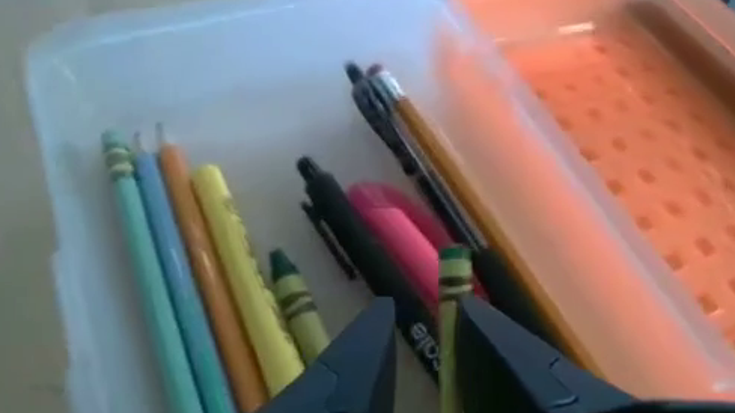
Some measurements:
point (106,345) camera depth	5.1 inches
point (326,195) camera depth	6.2 inches
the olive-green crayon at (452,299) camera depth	4.0 inches
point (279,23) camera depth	6.8 inches
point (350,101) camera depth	7.6 inches
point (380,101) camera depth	7.5 inches
